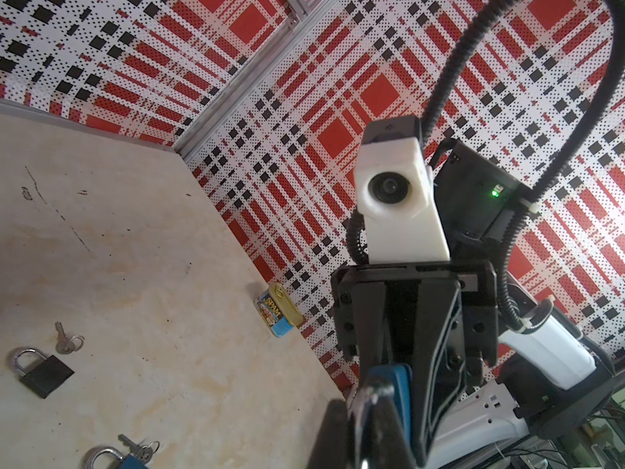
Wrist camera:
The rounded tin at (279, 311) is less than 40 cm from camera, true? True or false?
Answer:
False
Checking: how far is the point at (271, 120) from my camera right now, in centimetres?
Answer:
84 cm
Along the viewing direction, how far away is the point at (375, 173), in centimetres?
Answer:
15 cm
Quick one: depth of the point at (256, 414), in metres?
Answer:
0.54 m
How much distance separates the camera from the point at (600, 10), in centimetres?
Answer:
57 cm
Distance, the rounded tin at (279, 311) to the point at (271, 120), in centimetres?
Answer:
45 cm
